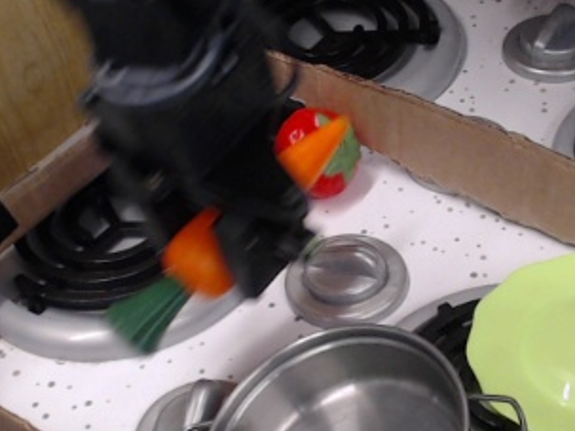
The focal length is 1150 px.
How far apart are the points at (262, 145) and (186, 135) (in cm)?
3.1
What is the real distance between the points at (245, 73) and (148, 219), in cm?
7.7
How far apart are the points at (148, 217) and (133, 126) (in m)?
0.054
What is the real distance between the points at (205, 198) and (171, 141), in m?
0.038
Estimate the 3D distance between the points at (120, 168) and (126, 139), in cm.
1.6
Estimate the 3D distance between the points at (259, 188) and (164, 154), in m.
0.034
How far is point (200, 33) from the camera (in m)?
0.355
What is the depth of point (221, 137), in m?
0.381
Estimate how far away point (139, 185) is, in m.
0.409
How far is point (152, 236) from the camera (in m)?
0.437
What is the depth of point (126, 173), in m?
0.407
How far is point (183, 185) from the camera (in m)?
0.406
